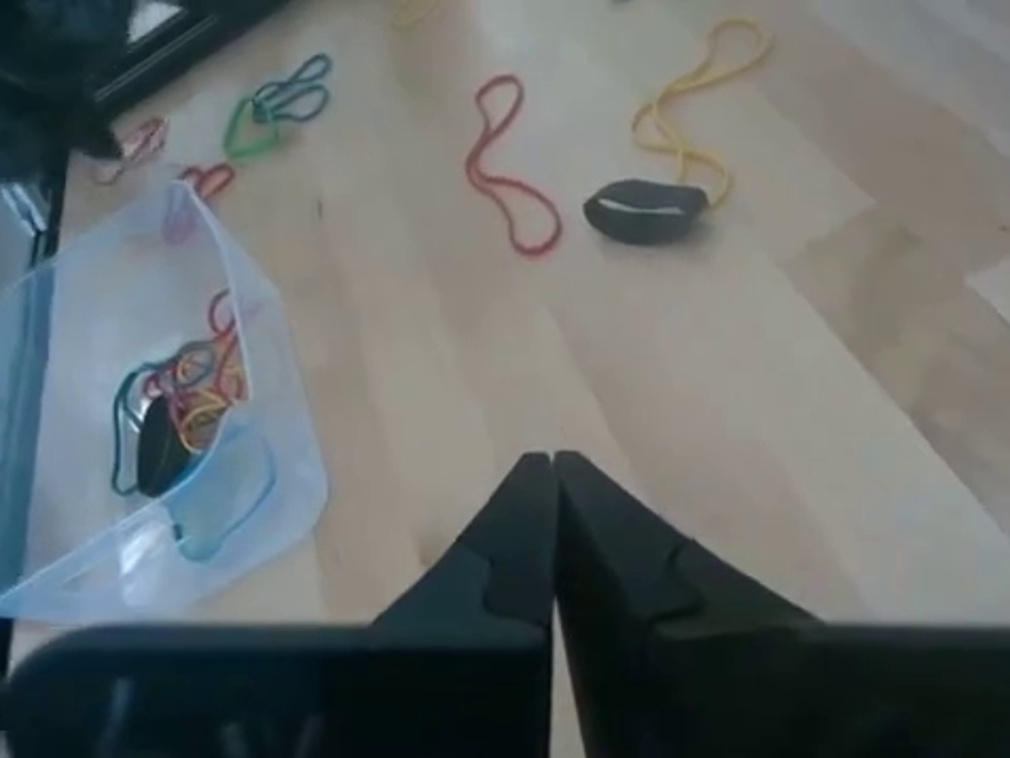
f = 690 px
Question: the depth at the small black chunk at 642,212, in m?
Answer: 0.307

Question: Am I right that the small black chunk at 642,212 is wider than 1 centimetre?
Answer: yep

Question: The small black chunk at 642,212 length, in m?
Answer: 0.053

